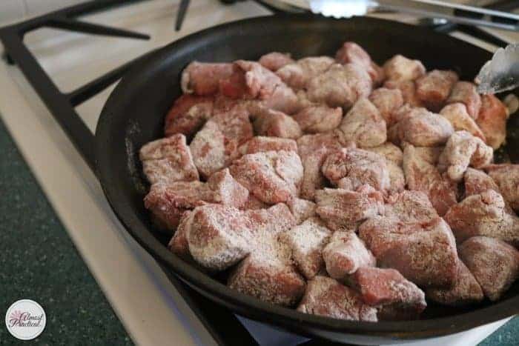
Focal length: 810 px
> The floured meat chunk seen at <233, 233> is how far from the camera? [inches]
15.3 in
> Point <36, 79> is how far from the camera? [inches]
20.2 in
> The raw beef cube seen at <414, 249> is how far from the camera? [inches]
15.2 in
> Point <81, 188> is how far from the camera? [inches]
18.3 in
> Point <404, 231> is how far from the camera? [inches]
15.6 in
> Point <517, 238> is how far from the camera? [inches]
16.2 in
